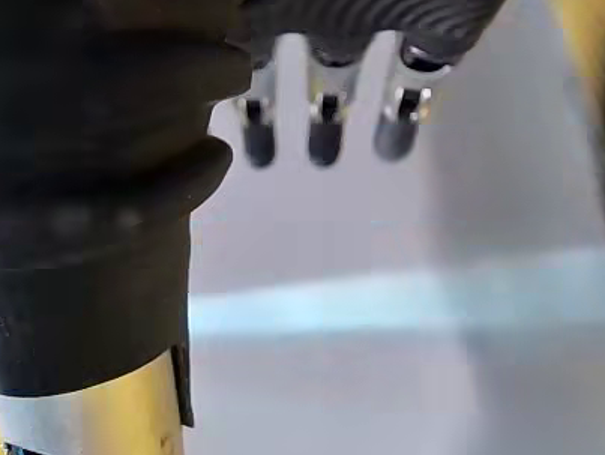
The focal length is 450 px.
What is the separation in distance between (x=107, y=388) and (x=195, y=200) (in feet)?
0.10

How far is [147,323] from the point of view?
0.208 ft

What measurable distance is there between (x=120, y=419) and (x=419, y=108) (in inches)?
5.02

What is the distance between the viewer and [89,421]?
62 millimetres

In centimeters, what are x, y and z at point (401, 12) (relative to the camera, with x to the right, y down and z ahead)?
(1.8, -3.8, 8.2)

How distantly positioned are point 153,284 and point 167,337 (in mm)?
11

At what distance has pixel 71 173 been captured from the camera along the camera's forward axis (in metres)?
0.05

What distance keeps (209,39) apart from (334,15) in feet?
0.11

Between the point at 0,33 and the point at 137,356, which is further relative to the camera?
the point at 137,356

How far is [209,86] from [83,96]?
16mm

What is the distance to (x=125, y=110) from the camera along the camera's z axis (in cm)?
4.7

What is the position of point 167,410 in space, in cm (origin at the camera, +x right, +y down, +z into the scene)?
(-2.2, 2.9, 7.2)

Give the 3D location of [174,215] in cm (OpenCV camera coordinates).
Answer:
(-1.6, -0.2, 5.7)

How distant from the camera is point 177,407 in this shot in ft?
0.24

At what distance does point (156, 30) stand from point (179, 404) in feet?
0.19

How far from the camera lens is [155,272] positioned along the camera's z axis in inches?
2.37

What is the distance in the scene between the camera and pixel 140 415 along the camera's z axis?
6.7cm

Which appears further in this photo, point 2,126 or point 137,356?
point 137,356

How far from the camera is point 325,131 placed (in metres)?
0.20

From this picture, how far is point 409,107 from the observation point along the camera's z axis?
148 mm
